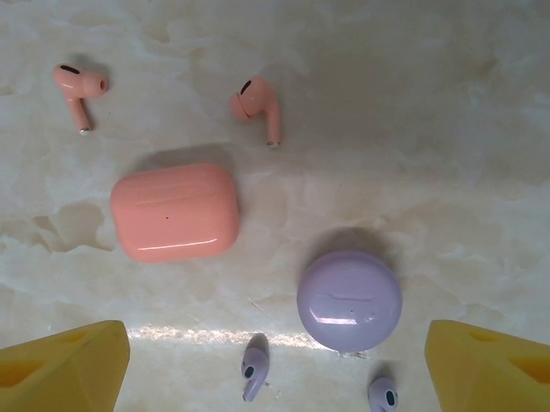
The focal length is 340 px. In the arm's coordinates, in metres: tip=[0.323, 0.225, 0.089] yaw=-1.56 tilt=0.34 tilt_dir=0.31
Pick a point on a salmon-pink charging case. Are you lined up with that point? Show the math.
Salmon-pink charging case: pixel (174, 214)
Spot straight below the gripper: (292, 259)
Error right in the image ≈ -0.053 m
Error up in the image ≈ 0.026 m
Image right, in the arm's axes = (cos(yaw), sin(yaw)) = (cos(-1.56), sin(-1.56)) = (0.011, -1.000)
Image up, in the arm's axes = (-sin(yaw), cos(yaw)) = (1.000, 0.011)
Move = error right · image right + error up · image up = -0.053 · (0.011, -1.000) + 0.026 · (1.000, 0.011) = (0.025, 0.053) m
Target = tip + move = (0.323, 0.225) + (0.025, 0.053) = (0.348, 0.278) m
Length of the move = √(0.025² + 0.053²) = 0.059 m
Lined up (within 0.02 m)? 0.059 ≥ 0.02, so no
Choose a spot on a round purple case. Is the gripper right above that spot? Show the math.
Round purple case: pixel (350, 300)
Spot straight below the gripper: (292, 259)
Error right in the image ≈ 0.027 m
Error up in the image ≈ -0.013 m
Image right, in the arm's axes = (cos(yaw), sin(yaw)) = (cos(-1.56), sin(-1.56)) = (0.011, -1.000)
Image up, in the arm's axes = (-sin(yaw), cos(yaw)) = (1.000, 0.011)
Move = error right · image right + error up · image up = 0.027 · (0.011, -1.000) + (-0.013) · (1.000, 0.011) = (-0.013, -0.027) m
Target = tip + move = (0.323, 0.225) + (-0.013, -0.027) = (0.310, 0.198) m
Length of the move = √((-0.013)² + (-0.027)²) = 0.030 m
Lined up (within 0.02 m)? 0.030 ≥ 0.02, so no
